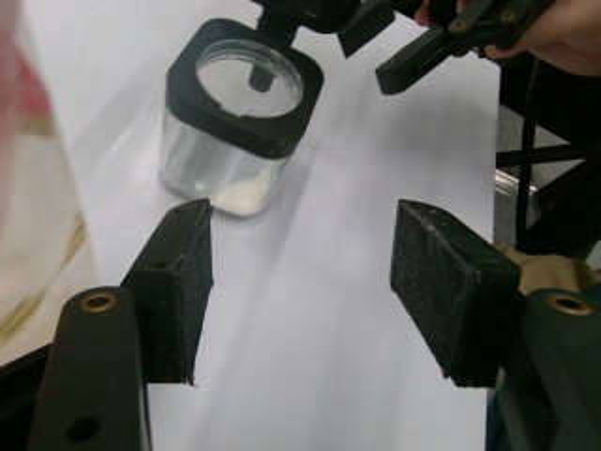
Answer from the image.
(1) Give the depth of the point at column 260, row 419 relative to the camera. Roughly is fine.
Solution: roughly 21 cm
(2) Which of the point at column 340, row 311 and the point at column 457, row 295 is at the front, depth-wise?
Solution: the point at column 457, row 295
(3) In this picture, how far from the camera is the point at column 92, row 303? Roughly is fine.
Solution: roughly 7 cm
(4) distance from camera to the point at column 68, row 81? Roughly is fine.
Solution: roughly 26 cm
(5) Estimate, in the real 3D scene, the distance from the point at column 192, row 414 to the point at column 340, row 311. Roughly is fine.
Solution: roughly 11 cm
